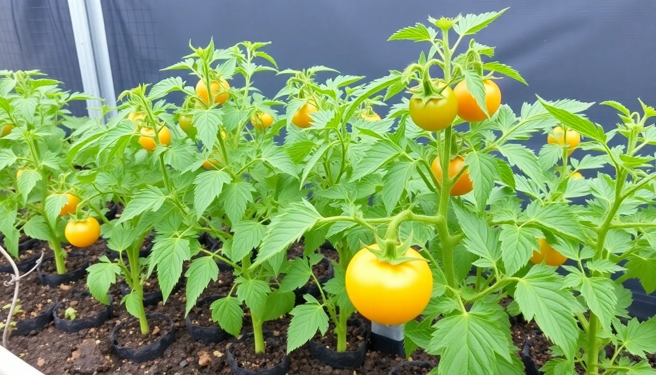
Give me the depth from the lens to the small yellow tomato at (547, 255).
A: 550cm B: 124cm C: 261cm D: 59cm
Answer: D: 59cm
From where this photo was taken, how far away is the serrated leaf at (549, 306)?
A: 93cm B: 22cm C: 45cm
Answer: C: 45cm
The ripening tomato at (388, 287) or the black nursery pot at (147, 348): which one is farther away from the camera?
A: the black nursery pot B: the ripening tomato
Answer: A: the black nursery pot
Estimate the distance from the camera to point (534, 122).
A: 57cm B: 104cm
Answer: A: 57cm
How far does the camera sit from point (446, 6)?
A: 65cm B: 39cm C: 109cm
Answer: C: 109cm
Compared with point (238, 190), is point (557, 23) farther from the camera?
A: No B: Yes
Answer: B: Yes
